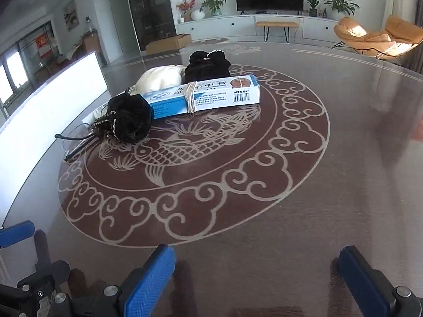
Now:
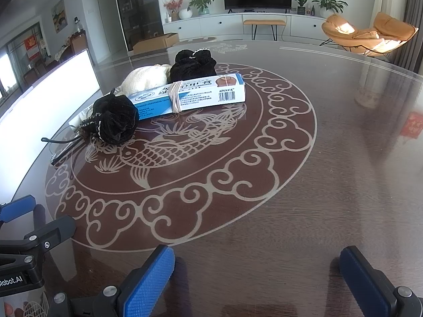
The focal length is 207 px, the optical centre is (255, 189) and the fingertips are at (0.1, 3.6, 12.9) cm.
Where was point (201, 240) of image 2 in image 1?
[215, 238]
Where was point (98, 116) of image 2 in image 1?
[113, 114]
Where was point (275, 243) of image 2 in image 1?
[288, 242]
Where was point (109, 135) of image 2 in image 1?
[125, 133]
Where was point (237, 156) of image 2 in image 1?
[251, 157]
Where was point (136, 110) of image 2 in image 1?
[151, 109]
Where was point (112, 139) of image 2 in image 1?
[127, 137]
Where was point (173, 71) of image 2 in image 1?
[187, 72]
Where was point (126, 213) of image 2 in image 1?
[140, 210]
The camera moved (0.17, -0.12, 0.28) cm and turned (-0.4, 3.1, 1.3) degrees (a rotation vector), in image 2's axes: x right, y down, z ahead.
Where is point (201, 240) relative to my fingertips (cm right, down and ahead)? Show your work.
Match in image 1: (215, 238)
Lens distortion: small
Without the rotation = (215, 238) rotated by (0.4, -3.1, -1.3) degrees = (204, 238)
Shift in x = 204 − 201 = 3 px, too small to triangulate
Estimated depth ≈ 12.4 cm
Right of the camera ≈ -3.3 cm
Down from the camera ≈ 3.2 cm
From the fingertips = (right, down, depth) − fingertips = (-3.3, 3.2, 12.4) − (0.1, 3.6, 12.9) = (-3.4, -0.4, -0.5) cm
Between the fingers? maybe
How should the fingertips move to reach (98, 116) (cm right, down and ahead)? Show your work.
Match in image 1: (113, 114)
Lens distortion: too large to triangulate
Estimated depth ≈ 16.1 cm
Right of the camera ≈ -16.4 cm
Down from the camera ≈ -7.7 cm
From the fingertips = (right, down, depth) − fingertips = (-16.4, -7.7, 16.1) − (0.1, 3.6, 12.9) = (-16.5, -11.3, 3.2) cm
Between the fingers? no
